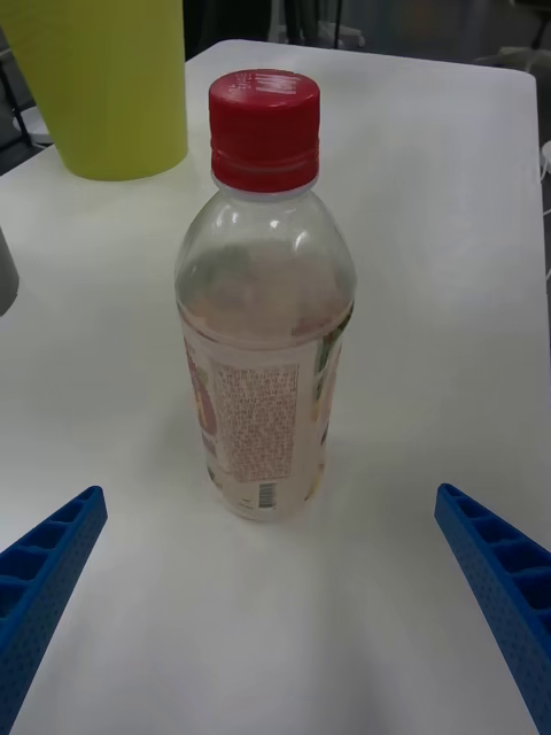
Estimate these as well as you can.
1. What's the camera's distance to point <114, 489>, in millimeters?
271
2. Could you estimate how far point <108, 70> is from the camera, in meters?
0.434
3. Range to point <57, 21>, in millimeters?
397
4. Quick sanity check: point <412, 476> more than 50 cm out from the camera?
nope
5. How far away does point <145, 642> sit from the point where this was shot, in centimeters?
21.9
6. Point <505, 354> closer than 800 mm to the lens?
yep
